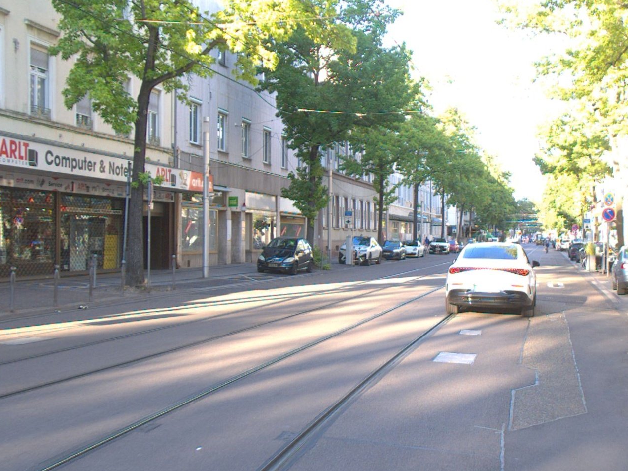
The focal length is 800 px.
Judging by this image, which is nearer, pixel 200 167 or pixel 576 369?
pixel 576 369

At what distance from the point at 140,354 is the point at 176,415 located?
400 cm

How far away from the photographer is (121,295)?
21.6 metres

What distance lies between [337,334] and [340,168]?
4534 cm

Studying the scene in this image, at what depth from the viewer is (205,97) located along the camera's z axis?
38.5 meters

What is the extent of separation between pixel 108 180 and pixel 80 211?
7.48ft

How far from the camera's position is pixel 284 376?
8727 mm

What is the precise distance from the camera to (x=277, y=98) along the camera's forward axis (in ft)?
141

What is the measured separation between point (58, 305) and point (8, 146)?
5368 mm

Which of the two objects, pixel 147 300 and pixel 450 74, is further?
pixel 450 74

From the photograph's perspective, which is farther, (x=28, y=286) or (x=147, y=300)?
(x=28, y=286)

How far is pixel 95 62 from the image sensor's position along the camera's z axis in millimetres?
23551

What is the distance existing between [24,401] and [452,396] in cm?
411

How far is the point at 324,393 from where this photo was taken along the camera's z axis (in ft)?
25.7

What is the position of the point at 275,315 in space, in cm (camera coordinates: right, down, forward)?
(-79, 154, 1633)

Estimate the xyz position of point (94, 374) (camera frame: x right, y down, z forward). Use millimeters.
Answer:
(-2456, 1488, 9107)

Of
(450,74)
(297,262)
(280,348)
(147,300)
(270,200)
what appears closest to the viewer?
(280,348)

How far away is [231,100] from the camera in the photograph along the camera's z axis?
41.4m

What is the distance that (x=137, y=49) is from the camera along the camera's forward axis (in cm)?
2289

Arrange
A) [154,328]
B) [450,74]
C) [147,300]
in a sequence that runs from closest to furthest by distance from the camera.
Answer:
1. [154,328]
2. [147,300]
3. [450,74]

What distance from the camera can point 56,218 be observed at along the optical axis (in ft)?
88.9

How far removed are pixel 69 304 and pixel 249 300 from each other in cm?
435

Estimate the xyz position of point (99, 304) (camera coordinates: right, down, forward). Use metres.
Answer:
(-5.18, 1.58, 19.58)
